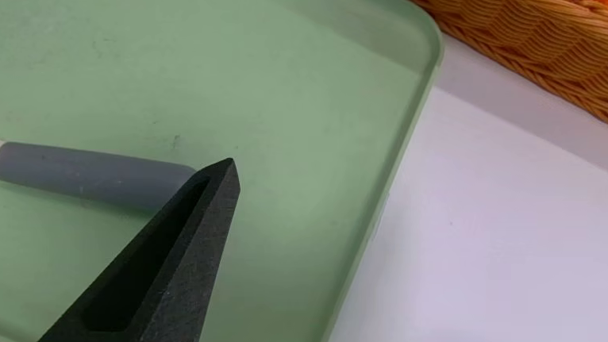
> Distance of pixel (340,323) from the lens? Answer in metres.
0.244 m
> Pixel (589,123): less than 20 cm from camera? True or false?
false
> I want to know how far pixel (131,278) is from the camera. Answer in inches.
3.5 in
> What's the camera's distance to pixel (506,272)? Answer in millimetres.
267 mm
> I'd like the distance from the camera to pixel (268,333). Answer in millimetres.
236 mm
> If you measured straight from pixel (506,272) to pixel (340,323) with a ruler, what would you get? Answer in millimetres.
97 mm
